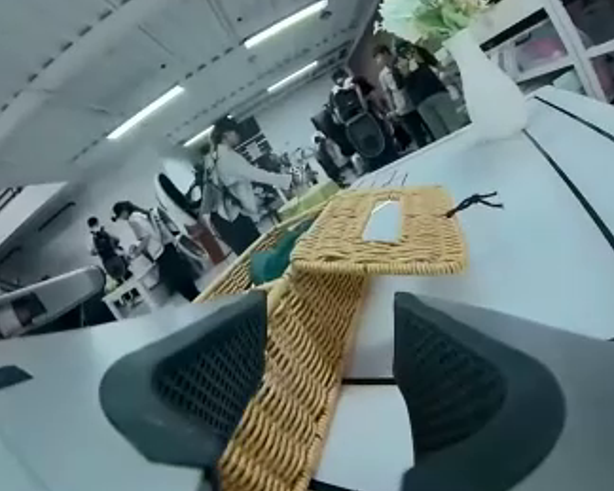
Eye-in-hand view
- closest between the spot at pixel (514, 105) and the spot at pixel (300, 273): the spot at pixel (300, 273)
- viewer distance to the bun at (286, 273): bun not visible
